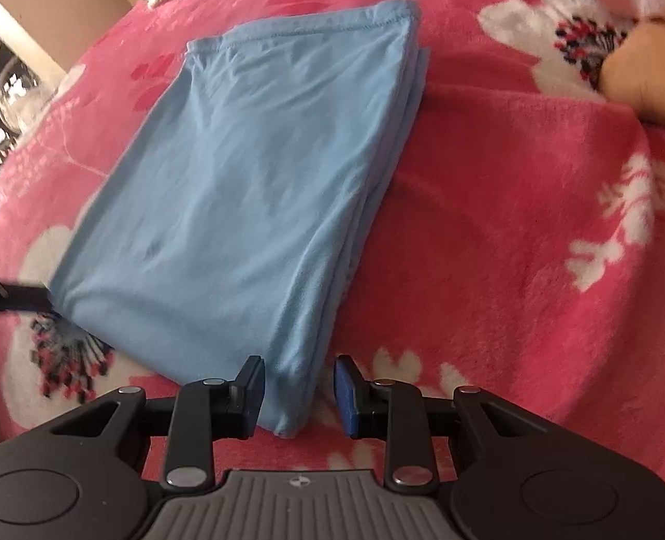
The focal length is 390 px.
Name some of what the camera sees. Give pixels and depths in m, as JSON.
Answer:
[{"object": "pink blanket", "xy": [510, 228], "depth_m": 0.177}, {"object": "folded blue garment", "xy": [247, 187], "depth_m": 0.218}]

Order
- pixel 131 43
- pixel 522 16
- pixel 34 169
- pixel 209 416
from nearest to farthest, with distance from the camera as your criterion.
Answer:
pixel 209 416 → pixel 522 16 → pixel 34 169 → pixel 131 43

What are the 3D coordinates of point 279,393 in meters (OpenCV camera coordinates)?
(-0.023, 0.054, 0.163)

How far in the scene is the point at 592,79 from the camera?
8.32 inches

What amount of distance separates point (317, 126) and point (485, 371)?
0.517 feet

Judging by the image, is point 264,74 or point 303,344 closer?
point 303,344

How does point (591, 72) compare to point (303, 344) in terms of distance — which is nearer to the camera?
point (303, 344)

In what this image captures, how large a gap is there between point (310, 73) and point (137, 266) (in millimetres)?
174

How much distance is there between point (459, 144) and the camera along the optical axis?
20.5 centimetres

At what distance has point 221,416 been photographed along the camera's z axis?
87 millimetres

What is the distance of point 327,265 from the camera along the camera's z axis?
0.171 m

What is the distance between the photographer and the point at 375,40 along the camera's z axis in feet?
0.734

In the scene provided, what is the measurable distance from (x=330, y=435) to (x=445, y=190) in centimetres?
13.5

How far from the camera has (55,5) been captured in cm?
96.6

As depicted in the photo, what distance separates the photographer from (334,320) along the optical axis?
17.3cm

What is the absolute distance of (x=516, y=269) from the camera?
6.63 inches

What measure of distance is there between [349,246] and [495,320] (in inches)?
2.97

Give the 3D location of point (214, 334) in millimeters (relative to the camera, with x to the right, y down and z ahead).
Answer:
(-61, 33, 193)
